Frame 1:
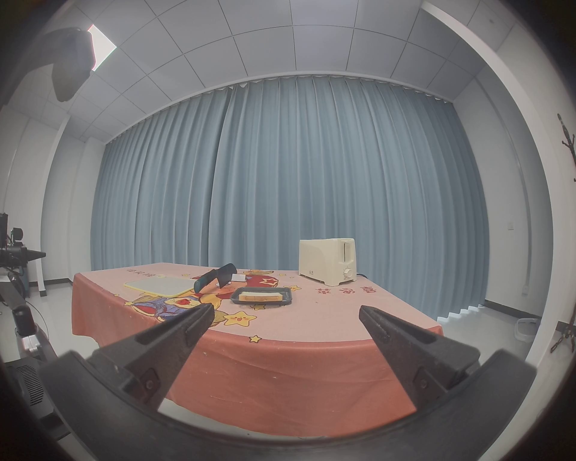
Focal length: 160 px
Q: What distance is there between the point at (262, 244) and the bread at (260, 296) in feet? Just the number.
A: 3.2
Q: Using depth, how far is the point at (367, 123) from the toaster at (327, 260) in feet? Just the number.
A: 5.1
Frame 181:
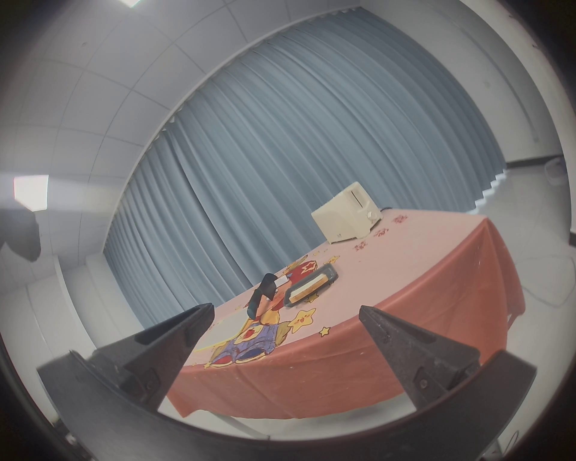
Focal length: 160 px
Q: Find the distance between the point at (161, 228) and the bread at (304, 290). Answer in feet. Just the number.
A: 6.5
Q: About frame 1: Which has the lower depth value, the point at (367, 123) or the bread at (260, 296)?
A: bread at (260, 296)
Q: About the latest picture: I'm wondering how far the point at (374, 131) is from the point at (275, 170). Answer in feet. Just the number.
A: 3.0
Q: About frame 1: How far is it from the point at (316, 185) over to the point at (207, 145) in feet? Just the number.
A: 4.1
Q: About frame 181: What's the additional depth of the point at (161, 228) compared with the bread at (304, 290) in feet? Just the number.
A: 4.0
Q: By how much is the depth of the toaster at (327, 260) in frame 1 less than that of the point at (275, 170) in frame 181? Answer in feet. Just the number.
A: 2.4
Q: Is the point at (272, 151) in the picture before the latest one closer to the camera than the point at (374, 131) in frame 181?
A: nope
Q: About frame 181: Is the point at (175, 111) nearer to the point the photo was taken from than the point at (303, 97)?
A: nope
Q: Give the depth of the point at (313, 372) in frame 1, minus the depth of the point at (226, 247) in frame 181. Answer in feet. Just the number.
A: -4.0
